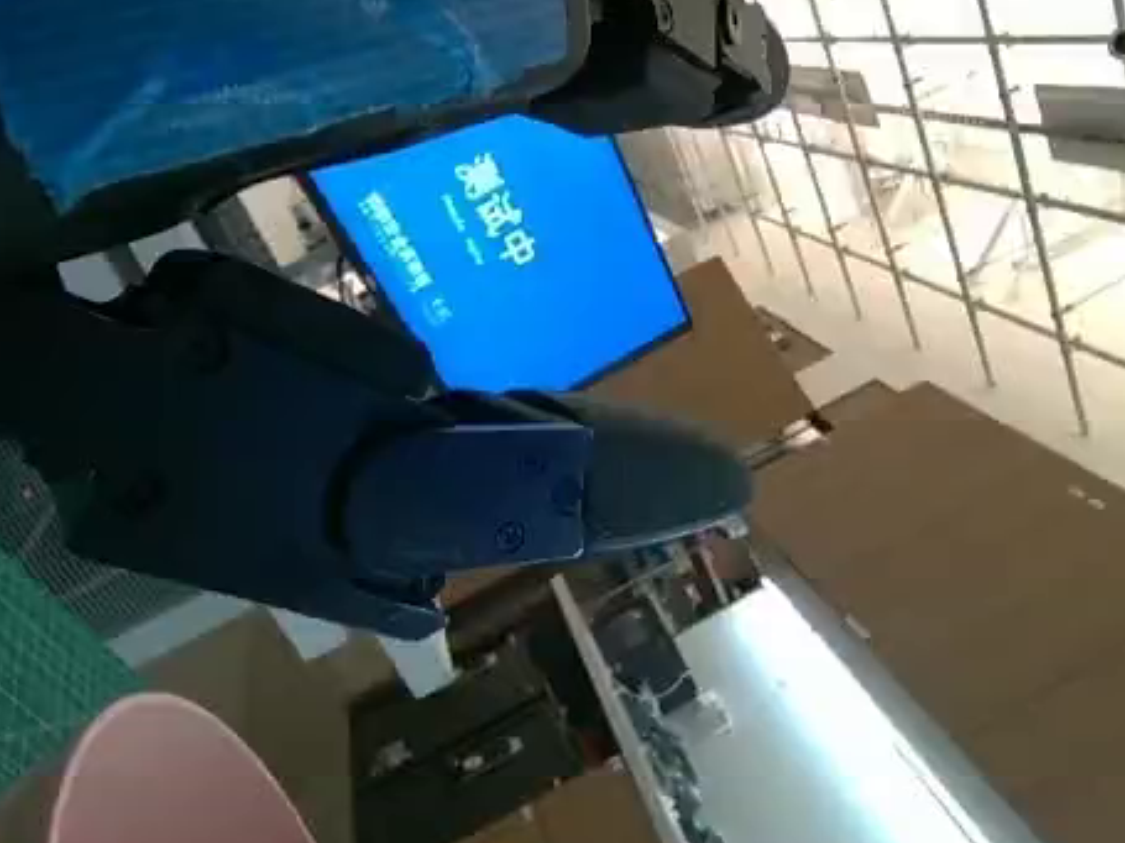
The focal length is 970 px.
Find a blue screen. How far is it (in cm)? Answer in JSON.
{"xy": [505, 255], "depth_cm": 125.0}
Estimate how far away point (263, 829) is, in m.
0.323
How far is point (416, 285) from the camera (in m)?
1.215
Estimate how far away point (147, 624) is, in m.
1.201
